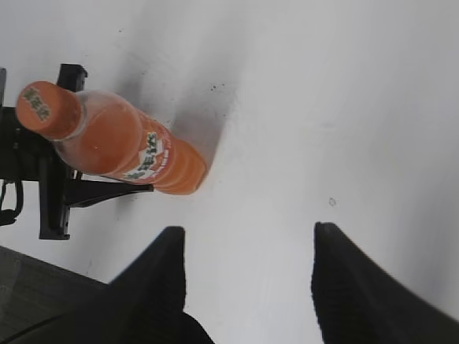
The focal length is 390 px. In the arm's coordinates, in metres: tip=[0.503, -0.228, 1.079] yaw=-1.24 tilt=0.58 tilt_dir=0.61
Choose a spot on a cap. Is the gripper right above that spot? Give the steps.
Cap: pixel (48, 109)
Where the gripper would land: (296, 232)
Gap right in the image ≈ -0.126 m
Gap up in the image ≈ 0.075 m
Image right, in the arm's axes = (cos(yaw), sin(yaw)) = (cos(-1.24), sin(-1.24)) = (0.325, -0.946)
Image up, in the arm's axes = (-sin(yaw), cos(yaw)) = (0.946, 0.325)
Move = gap right × image right + gap up × image up = -0.126 × (0.325, -0.946) + 0.075 × (0.946, 0.325) = (0.030, 0.144) m
Goal = tip + move = (0.503, -0.228) + (0.030, 0.144) = (0.533, -0.084) m
Length of the move = √(0.030² + 0.144²) = 0.147 m
Lined up (within 0.02 m)? 0.147 ≥ 0.02, so no
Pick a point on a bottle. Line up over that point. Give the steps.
Bottle: pixel (100, 134)
Where the gripper would land: (296, 232)
Gap right in the image ≈ -0.116 m
Gap up in the image ≈ 0.068 m
Image right, in the arm's axes = (cos(yaw), sin(yaw)) = (cos(-1.24), sin(-1.24)) = (0.325, -0.946)
Image up, in the arm's axes = (-sin(yaw), cos(yaw)) = (0.946, 0.325)
Move = gap right × image right + gap up × image up = -0.116 × (0.325, -0.946) + 0.068 × (0.946, 0.325) = (0.027, 0.132) m
Goal = tip + move = (0.503, -0.228) + (0.027, 0.132) = (0.530, -0.096) m
Length of the move = √(0.027² + 0.132²) = 0.135 m
Lined up before moving (within 0.02 m)? 0.135 ≥ 0.02, so no
